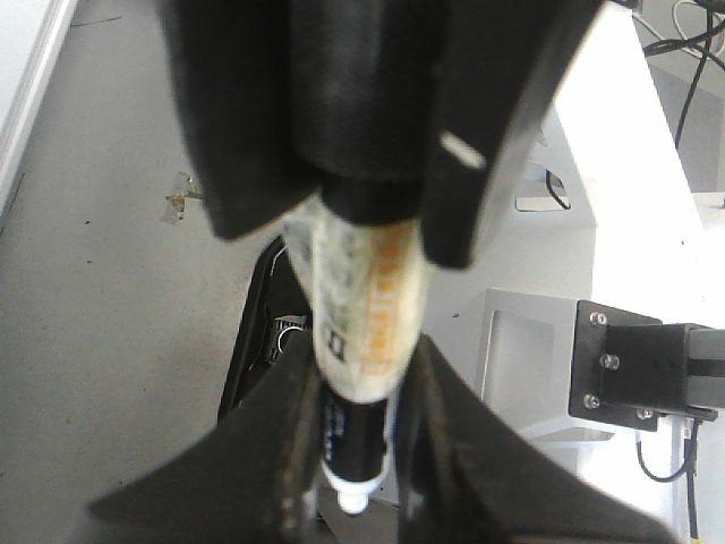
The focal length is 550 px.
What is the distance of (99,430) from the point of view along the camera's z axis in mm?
939

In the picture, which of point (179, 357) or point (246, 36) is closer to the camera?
point (246, 36)

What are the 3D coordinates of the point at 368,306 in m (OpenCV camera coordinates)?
(0.001, 0.008, 0.078)

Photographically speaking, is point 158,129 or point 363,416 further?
point 158,129

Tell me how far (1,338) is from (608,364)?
946mm

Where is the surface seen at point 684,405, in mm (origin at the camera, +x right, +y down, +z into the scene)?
(173, 85, 302)

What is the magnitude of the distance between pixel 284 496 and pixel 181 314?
1.013 meters

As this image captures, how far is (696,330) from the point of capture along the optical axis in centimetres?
30.9

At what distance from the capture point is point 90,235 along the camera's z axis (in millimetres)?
991

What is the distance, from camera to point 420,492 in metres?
0.085

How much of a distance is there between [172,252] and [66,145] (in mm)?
263

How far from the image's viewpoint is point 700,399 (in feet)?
0.970

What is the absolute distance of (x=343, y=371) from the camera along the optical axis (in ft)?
0.296

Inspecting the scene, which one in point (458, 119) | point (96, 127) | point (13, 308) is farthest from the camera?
point (96, 127)

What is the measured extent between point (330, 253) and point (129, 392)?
1009 mm

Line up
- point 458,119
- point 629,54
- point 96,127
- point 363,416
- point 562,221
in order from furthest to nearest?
point 96,127
point 562,221
point 629,54
point 363,416
point 458,119

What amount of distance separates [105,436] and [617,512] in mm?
1033

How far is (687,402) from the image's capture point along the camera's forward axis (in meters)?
0.301

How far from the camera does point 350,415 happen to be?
3.90 inches

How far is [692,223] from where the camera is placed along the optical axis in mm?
524

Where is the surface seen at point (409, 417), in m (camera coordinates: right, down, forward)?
(0.008, 0.030, 0.098)

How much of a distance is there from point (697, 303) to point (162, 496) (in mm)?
556

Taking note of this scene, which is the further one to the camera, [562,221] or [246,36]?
[562,221]
